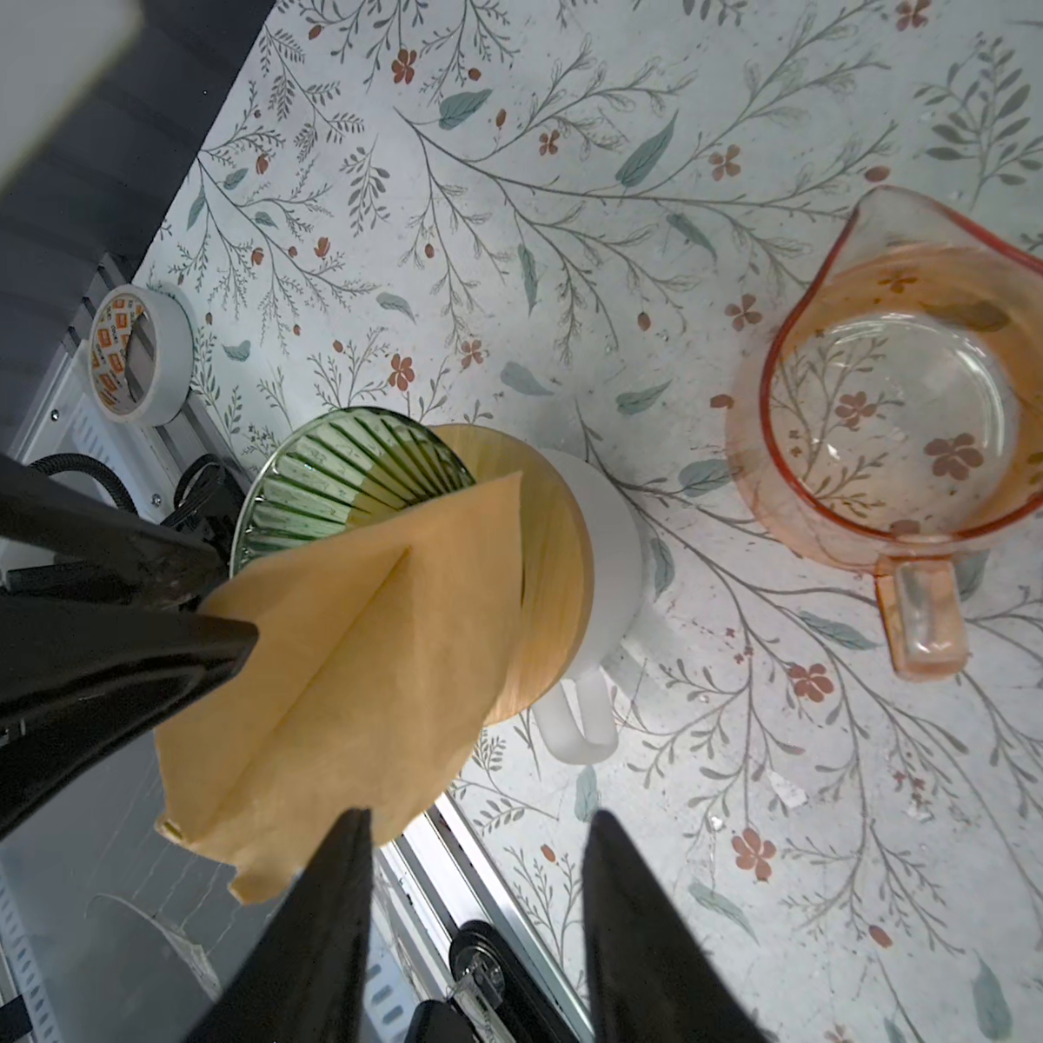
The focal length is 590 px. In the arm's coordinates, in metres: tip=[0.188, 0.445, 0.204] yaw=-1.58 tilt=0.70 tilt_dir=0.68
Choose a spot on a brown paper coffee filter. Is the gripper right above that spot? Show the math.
Brown paper coffee filter: pixel (348, 719)
Spot straight below the gripper: (677, 648)
Offset right in the image ≈ -0.044 m
Offset up in the image ≈ 0.008 m (measured in the arm's xy plane; from this camera angle, the point appears below the landing spot)
Image right, in the arm's axes = (cos(yaw), sin(yaw)) = (cos(-1.58), sin(-1.58)) = (-0.009, -1.000)
Image up, in the arm's axes = (-sin(yaw), cos(yaw)) = (1.000, -0.009)
Move = offset right × image right + offset up × image up = -0.044 × (-0.009, -1.000) + 0.008 × (1.000, -0.009) = (0.008, 0.044) m
New position = tip + move = (0.188, 0.445) + (0.008, 0.044) = (0.196, 0.489) m
Length of the move = √(0.008² + 0.044²) = 0.045 m
Lined up (within 0.02 m)? 0.045 ≥ 0.02, so no
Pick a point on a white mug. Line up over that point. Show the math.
White mug: pixel (586, 744)
Spot straight below the gripper: (677, 648)
Offset right in the image ≈ -0.025 m
Offset up in the image ≈ -0.027 m
Image right, in the arm's axes = (cos(yaw), sin(yaw)) = (cos(-1.58), sin(-1.58)) = (-0.009, -1.000)
Image up, in the arm's axes = (-sin(yaw), cos(yaw)) = (1.000, -0.009)
Move = offset right × image right + offset up × image up = -0.025 × (-0.009, -1.000) + (-0.027) × (1.000, -0.009) = (-0.027, 0.025) m
New position = tip + move = (0.188, 0.445) + (-0.027, 0.025) = (0.161, 0.470) m
Length of the move = √((-0.027)² + 0.025²) = 0.037 m
Lined up already (within 0.02 m)? 0.037 ≥ 0.02, so no
